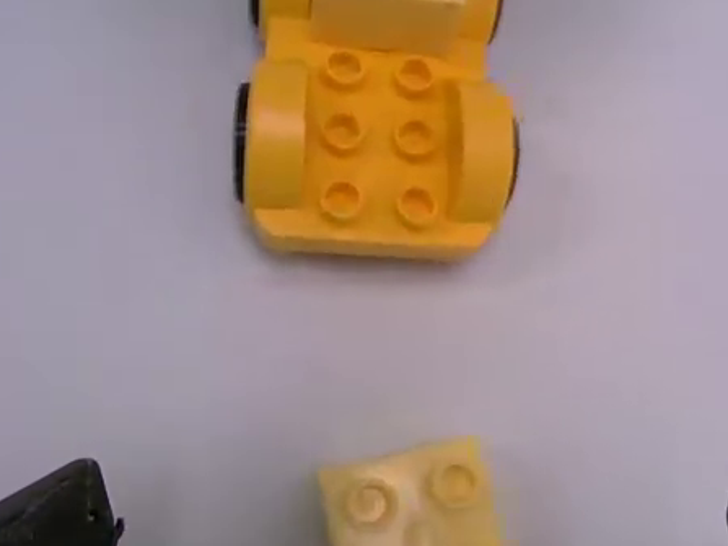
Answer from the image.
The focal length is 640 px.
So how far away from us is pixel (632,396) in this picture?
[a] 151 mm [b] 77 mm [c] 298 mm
a
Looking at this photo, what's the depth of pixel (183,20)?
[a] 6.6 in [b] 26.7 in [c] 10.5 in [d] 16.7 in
a
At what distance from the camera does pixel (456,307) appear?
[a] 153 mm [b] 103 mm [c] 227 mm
a
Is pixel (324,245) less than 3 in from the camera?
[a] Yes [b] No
b
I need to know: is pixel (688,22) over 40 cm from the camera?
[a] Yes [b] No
b
